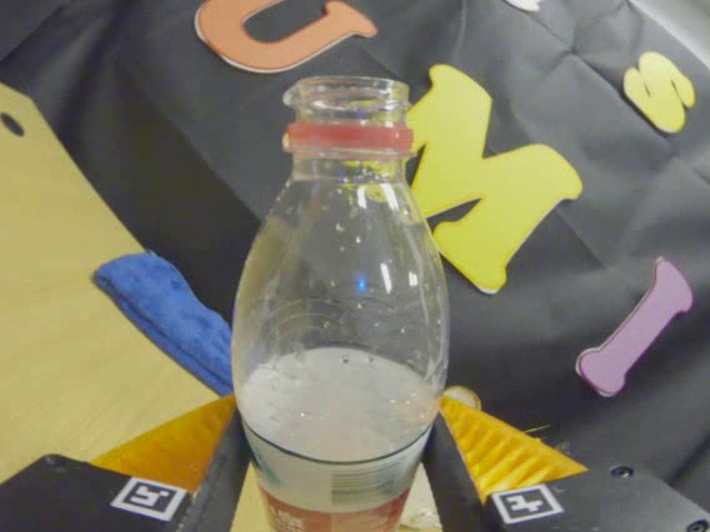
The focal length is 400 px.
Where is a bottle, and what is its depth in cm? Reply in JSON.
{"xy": [336, 345], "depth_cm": 9.3}
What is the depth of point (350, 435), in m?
0.093
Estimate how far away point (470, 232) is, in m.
0.597
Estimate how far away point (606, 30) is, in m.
0.732
